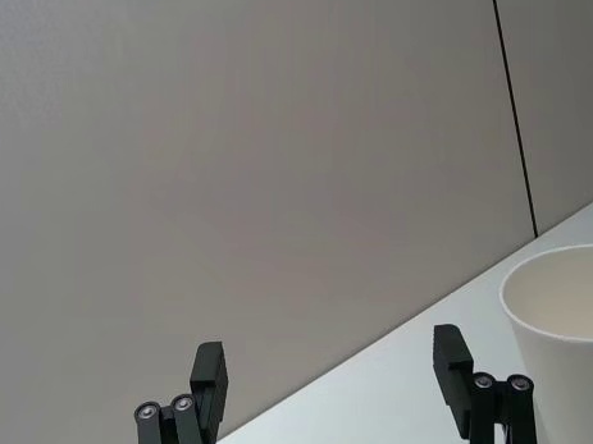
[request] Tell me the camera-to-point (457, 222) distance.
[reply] 479 millimeters.
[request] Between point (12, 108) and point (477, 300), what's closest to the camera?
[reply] Point (12, 108).
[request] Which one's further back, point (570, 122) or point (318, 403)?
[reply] Point (570, 122).
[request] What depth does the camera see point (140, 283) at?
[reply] 357 millimeters.
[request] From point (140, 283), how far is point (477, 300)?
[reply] 299 millimeters.
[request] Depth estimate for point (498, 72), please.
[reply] 465 millimeters.
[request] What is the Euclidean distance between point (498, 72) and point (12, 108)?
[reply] 406 millimeters.
